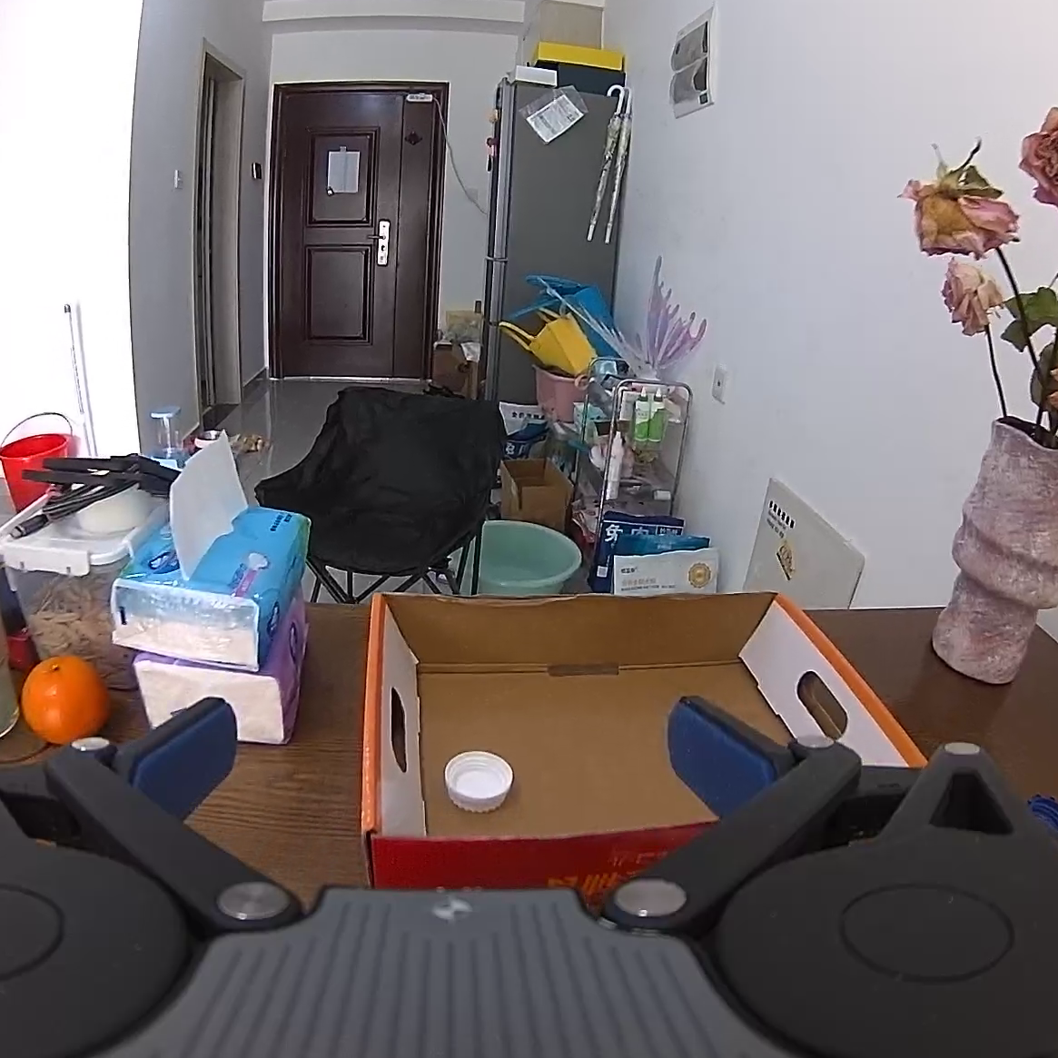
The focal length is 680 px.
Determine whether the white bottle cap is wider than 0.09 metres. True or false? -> False
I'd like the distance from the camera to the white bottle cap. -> 0.391 metres
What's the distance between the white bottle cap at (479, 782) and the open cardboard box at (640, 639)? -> 0.193 metres
